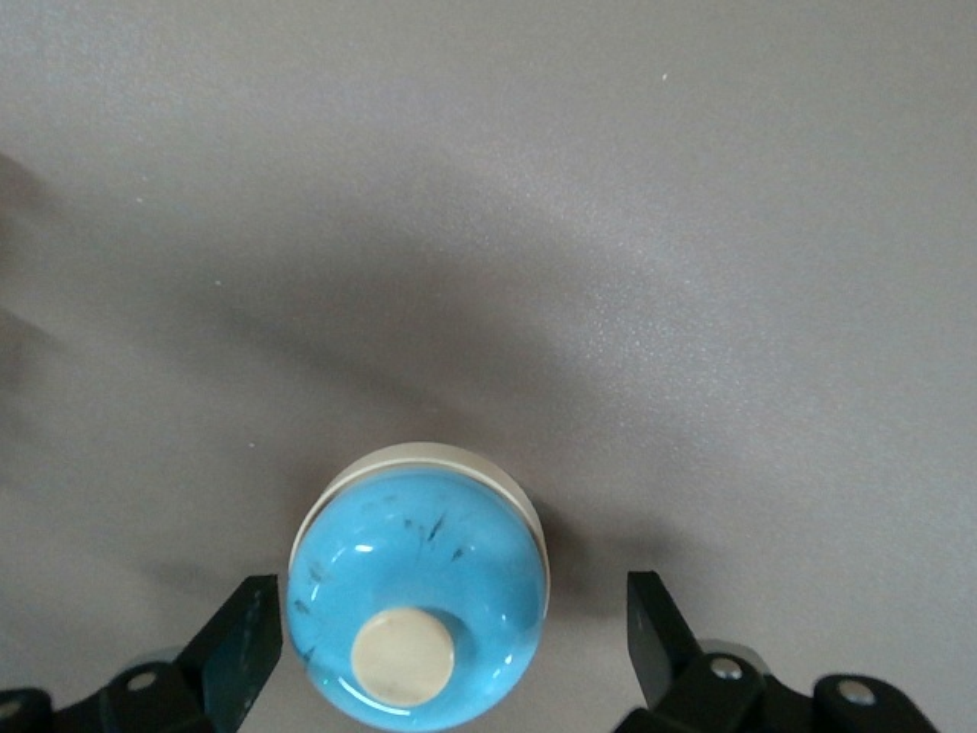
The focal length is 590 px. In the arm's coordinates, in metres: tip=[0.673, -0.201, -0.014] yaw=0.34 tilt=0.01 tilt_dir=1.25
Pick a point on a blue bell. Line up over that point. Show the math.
Blue bell: at (422, 603)
Going straight down, the gripper lands at: (453, 584)
Gap right in the picture ≈ -0.004 m
Gap up in the picture ≈ 0.019 m, ignoring height (the point only appears below the landing spot because of the viewpoint)
Picture right, in the arm's axes = (cos(yaw), sin(yaw)) = (cos(0.34), sin(0.34)) = (0.943, 0.333)
Picture up, in the arm's axes = (-sin(yaw), cos(yaw)) = (-0.333, 0.943)
Move = gap right · picture right + gap up · picture up = -0.004 · (0.943, 0.333) + 0.019 · (-0.333, 0.943) = (-0.010, 0.017) m
Goal = tip + move = (0.673, -0.201) + (-0.010, 0.017) = (0.663, -0.184) m
Distance to move = √((-0.010)² + 0.017²) = 0.01972 m
Lined up before moving (within 0.02 m)? 0.01972 < 0.02, so yes
